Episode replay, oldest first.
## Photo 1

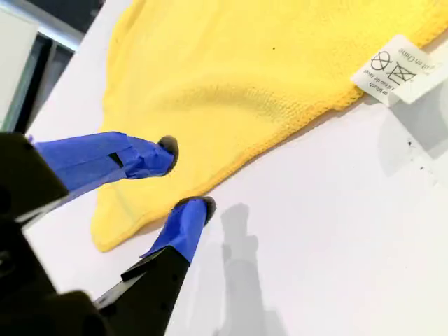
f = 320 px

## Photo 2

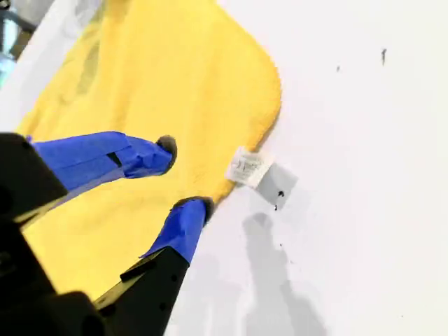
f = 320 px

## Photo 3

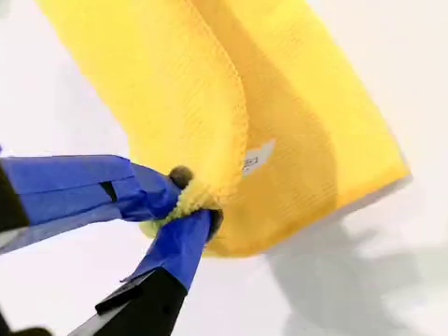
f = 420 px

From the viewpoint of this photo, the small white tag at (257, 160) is 0.18 meters away.
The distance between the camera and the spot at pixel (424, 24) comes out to 0.16 meters.
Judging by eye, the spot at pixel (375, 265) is 0.18 meters from the camera.
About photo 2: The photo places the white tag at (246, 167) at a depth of 0.19 meters.
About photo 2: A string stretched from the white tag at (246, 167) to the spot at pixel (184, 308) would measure 0.10 meters.
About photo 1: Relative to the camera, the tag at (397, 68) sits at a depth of 0.11 meters.
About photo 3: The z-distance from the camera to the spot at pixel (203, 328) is 0.23 meters.
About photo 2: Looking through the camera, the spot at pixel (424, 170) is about 0.14 meters away.
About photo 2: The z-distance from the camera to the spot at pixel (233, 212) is 0.20 meters.
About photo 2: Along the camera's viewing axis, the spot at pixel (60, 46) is 0.42 meters out.
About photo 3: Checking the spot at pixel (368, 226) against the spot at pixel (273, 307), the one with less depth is the spot at pixel (368, 226).
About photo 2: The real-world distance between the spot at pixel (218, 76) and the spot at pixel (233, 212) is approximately 0.09 meters.
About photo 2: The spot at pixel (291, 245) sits 0.17 meters from the camera.
